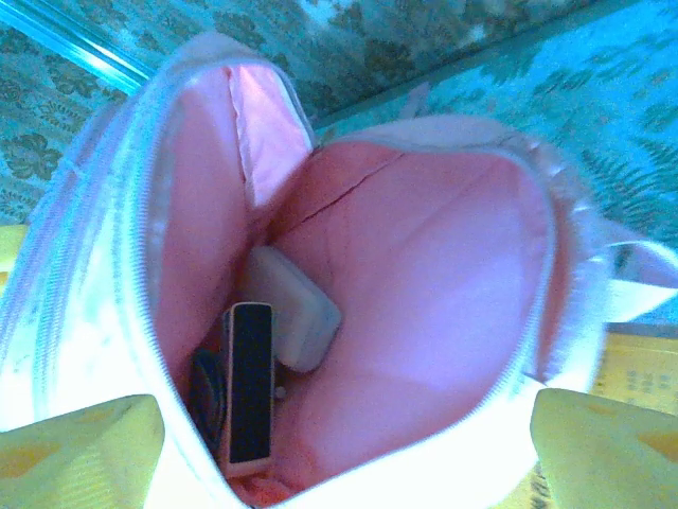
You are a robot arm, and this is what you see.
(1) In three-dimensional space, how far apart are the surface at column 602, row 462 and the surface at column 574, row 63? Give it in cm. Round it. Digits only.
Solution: 37
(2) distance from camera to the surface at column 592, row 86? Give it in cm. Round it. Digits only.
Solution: 33
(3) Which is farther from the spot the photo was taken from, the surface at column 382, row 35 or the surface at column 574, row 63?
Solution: surface at column 382, row 35
